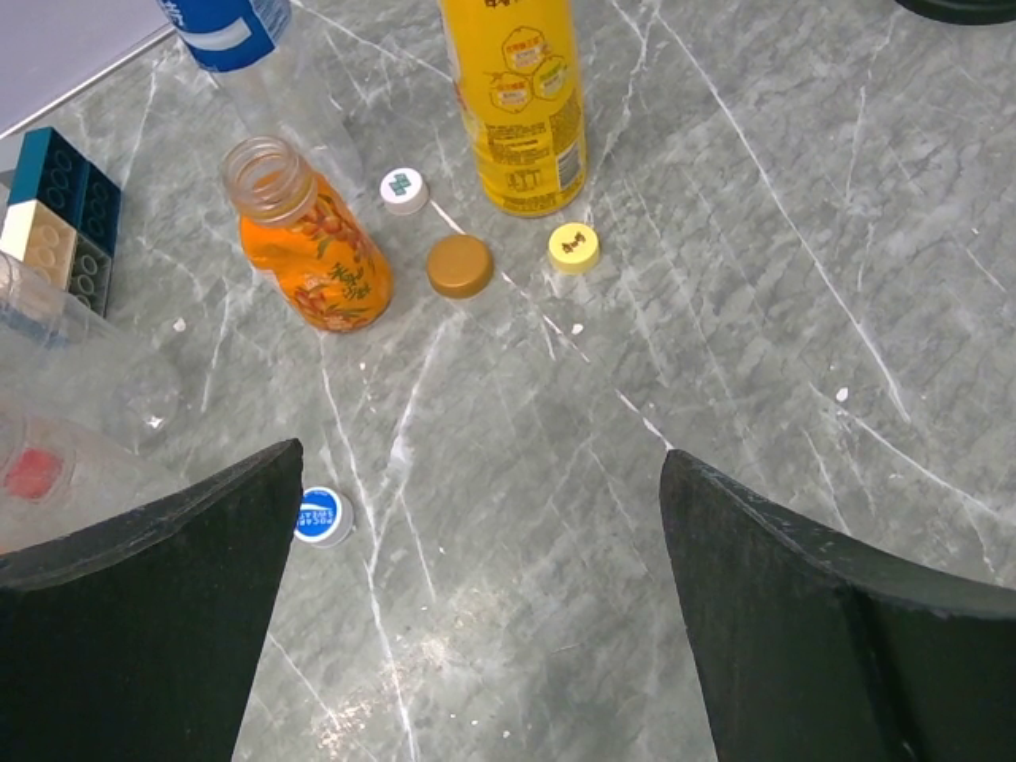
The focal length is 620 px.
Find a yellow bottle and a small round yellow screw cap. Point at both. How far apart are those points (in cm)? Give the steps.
Yellow bottle: at (513, 51), depth: about 28.7 cm
Small round yellow screw cap: at (573, 253), depth: about 36.5 cm
Difference in the image plane: about 8.6 cm
Depth difference = 36.5 - 28.7 = 7.8 cm
Total distance = sqrt(difference in the image plane^2 + depth difference^2) = sqrt(8.6^2 + 7.8^2) = 11.6 cm
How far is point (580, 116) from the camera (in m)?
0.345
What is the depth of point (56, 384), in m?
0.333
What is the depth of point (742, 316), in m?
0.343
